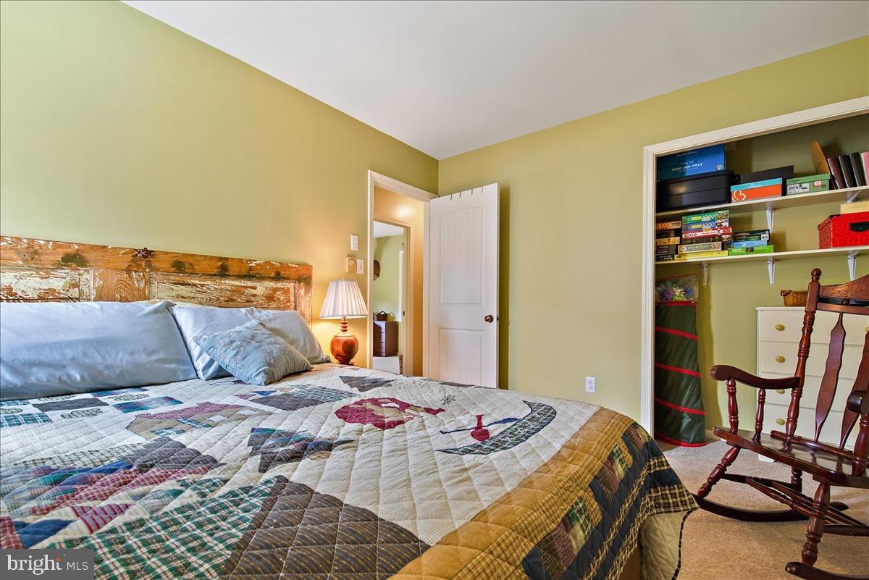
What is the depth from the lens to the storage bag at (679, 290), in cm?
283.6
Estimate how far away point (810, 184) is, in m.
2.421
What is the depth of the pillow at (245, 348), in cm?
171.6
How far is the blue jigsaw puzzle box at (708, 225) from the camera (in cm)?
277.0
